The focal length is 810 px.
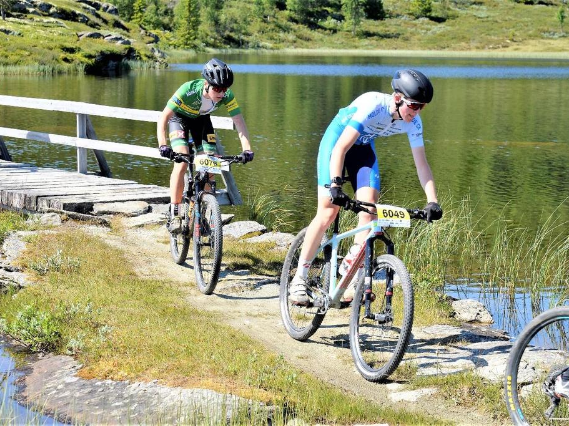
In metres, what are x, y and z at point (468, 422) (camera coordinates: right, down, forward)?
(1.22, 1.38, 5.30)

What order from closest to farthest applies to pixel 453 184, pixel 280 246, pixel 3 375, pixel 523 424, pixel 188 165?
pixel 523 424
pixel 3 375
pixel 188 165
pixel 280 246
pixel 453 184

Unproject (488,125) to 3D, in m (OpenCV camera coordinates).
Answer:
(8.29, -3.56, 32.69)

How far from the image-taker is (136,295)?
8.06 m

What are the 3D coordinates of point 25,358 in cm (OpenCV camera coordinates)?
(-219, 123, 685)

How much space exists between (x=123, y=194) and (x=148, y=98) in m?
31.0

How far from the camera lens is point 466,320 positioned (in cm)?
837

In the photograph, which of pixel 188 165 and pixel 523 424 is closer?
pixel 523 424

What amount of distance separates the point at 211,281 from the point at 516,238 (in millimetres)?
7954

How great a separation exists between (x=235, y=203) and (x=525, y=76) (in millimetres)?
61460

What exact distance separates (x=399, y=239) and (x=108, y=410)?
25.3 feet

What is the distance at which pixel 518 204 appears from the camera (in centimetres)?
1780

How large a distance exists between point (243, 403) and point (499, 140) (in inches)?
983

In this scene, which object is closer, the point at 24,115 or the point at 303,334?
the point at 303,334

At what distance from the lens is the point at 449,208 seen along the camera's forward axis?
49.9 feet

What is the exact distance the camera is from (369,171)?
21.6 feet

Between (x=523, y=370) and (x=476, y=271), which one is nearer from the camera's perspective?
(x=523, y=370)

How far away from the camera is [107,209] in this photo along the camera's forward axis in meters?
11.8

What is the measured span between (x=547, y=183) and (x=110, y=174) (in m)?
11.2

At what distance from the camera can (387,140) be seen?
28.4 metres

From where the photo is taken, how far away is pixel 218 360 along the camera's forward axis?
6204mm

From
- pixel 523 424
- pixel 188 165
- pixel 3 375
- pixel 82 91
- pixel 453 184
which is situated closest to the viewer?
pixel 523 424

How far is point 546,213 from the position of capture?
665 inches
